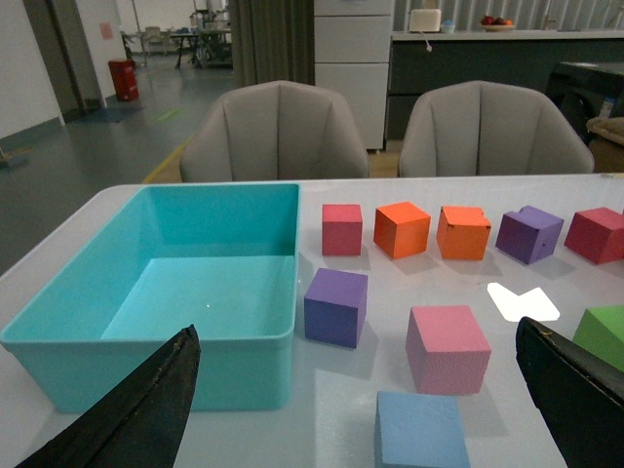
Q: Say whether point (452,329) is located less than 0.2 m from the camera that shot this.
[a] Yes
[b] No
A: b
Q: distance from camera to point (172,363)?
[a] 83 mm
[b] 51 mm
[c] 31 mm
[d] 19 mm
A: a
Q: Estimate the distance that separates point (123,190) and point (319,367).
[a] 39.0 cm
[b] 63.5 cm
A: b
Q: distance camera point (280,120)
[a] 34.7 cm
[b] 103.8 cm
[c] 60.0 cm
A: b
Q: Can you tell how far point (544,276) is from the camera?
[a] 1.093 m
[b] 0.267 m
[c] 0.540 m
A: c
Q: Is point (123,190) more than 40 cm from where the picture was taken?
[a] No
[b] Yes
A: b
